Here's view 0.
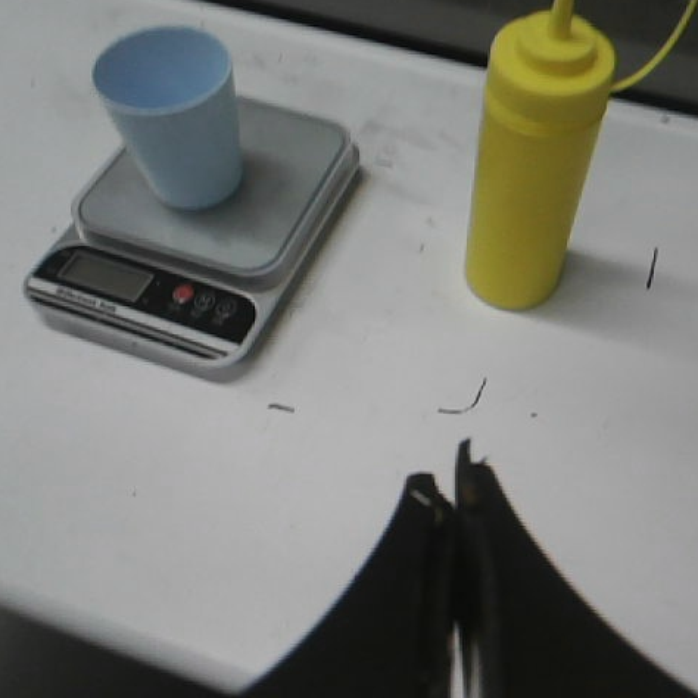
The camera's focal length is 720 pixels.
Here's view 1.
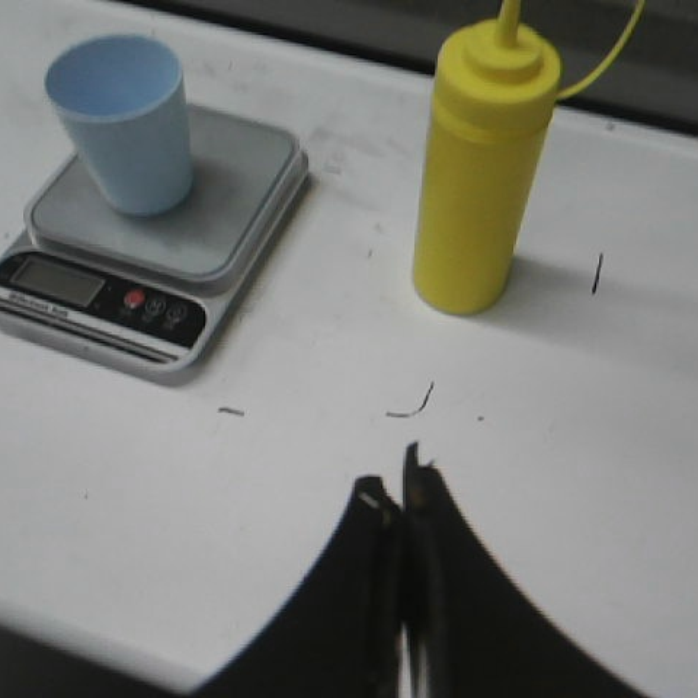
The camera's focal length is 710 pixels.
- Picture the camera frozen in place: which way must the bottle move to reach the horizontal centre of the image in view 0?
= left
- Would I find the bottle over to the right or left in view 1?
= right
